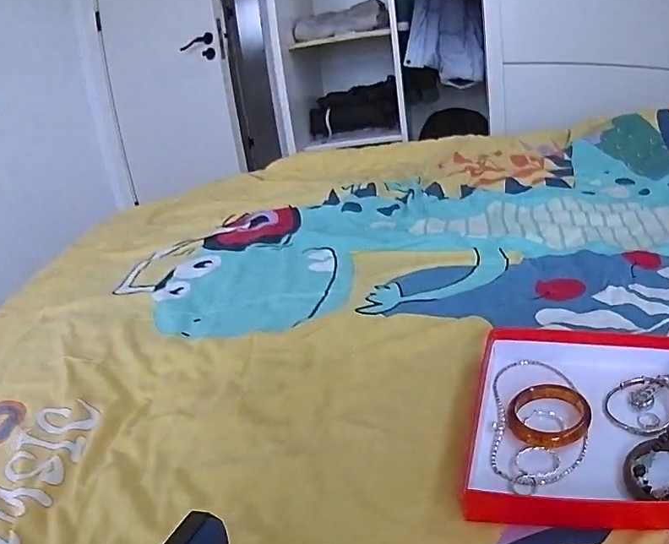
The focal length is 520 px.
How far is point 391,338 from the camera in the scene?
22.68 inches

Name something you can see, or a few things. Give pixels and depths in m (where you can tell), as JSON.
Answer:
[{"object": "red box", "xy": [595, 510], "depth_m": 0.294}, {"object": "amber bangle", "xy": [552, 415]}, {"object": "dark beaded bracelet", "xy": [666, 468]}, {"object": "silver charm bracelet", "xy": [641, 400]}, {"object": "silver chain", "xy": [497, 452]}]

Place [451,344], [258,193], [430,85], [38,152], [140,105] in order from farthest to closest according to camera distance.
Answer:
[140,105], [38,152], [430,85], [258,193], [451,344]

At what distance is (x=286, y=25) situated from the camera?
1.677 metres

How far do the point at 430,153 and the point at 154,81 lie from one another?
58.04 inches

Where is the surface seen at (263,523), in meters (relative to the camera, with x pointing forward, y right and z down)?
(0.385, -0.065, 0.198)

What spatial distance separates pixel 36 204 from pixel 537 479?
2324mm

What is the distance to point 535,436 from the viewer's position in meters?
0.387

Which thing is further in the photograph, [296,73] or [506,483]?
[296,73]

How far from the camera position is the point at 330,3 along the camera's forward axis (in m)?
1.979

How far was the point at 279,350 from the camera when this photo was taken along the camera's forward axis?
60.5cm

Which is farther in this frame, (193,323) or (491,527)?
(193,323)

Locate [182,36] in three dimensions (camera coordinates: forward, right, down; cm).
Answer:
(194.5, -66.1, -97.8)

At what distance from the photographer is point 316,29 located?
67.43 inches

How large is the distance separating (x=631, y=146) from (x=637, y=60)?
0.678 meters

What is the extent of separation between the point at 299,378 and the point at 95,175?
232.5 centimetres

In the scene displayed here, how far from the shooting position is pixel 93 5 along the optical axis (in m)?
2.163

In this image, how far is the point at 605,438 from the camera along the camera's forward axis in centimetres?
38.0
